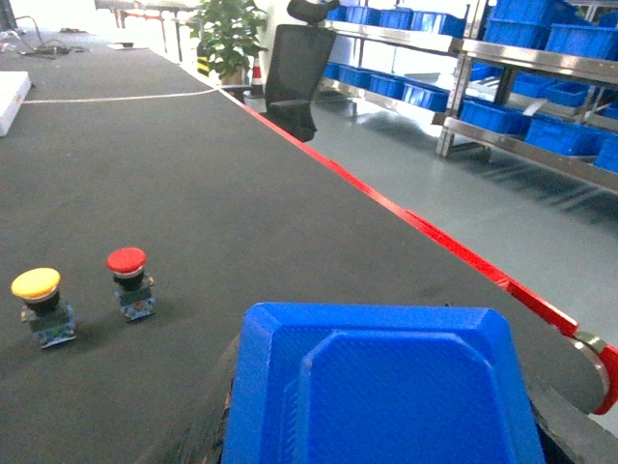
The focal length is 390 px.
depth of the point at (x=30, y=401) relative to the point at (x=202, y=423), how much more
286 millimetres
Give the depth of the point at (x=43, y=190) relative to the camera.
696 millimetres
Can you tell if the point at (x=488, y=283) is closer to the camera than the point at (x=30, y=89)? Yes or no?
yes
